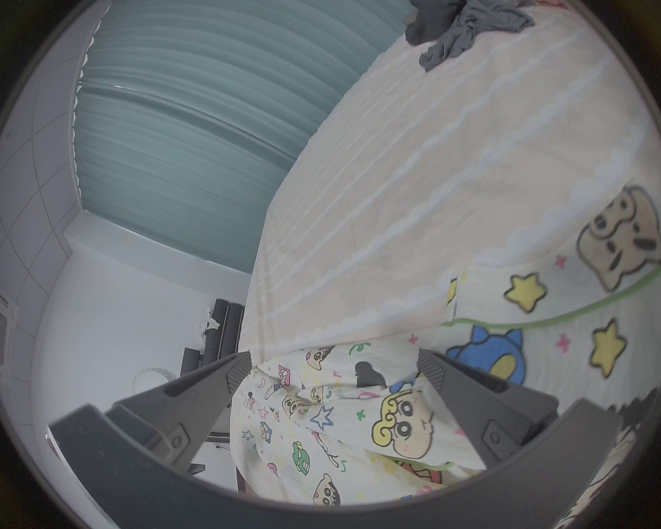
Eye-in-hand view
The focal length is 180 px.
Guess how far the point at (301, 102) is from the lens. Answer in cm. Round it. 93 cm
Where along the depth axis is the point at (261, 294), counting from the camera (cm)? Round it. 53 cm
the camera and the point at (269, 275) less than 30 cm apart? No
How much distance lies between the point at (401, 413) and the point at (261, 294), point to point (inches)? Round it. 20 in
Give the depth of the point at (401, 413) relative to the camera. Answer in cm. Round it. 9 cm
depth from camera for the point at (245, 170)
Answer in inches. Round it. 50 in
